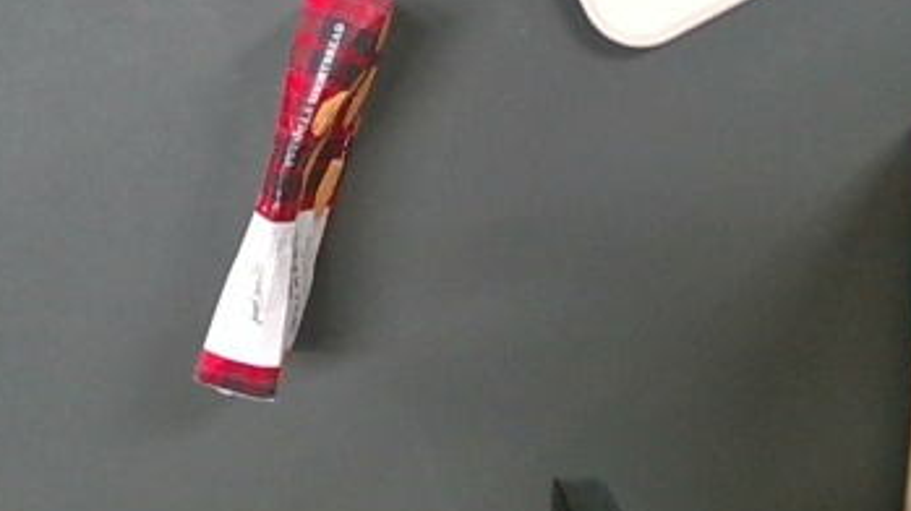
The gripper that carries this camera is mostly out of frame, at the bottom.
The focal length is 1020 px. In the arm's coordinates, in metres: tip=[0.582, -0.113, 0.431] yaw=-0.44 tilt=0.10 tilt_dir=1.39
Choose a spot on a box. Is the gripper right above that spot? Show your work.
Box: pixel (298, 183)
Spot straight below the gripper: (315, 212)
Offset right in the image ≈ -0.007 m
Offset up in the image ≈ 0.021 m
Image right, in the arm's axes = (cos(yaw), sin(yaw)) = (cos(-0.44), sin(-0.44)) = (0.905, -0.426)
Image up, in the arm's axes = (-sin(yaw), cos(yaw)) = (0.426, 0.905)
Move = offset right × image right + offset up × image up = -0.007 × (0.905, -0.426) + 0.021 × (0.426, 0.905) = (0.003, 0.022) m
Goal = tip + move = (0.582, -0.113) + (0.003, 0.022) = (0.585, -0.091) m
Length of the move = √(0.003² + 0.022²) = 0.022 m
Lined up (within 0.02 m)? 0.022 ≥ 0.02, so no
